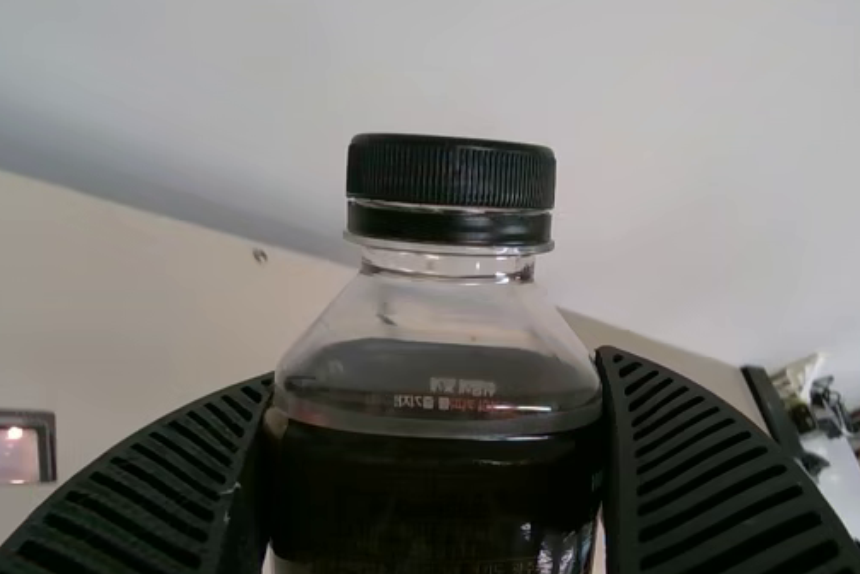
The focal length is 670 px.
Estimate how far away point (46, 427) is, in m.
0.442
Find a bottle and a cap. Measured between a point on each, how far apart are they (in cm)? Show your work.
Bottle: at (434, 438), depth ≈ 9.4 cm
Cap: at (446, 178), depth ≈ 10.1 cm
Gap across the image ≈ 3.8 cm
Depth gap = 10.1 - 9.4 = 0.7 cm
Distance = sqrt(gap across the image^2 + depth gap^2) = sqrt(3.8^2 + 0.7^2) = 3.9 cm
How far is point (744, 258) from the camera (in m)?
1.007
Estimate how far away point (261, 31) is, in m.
0.528
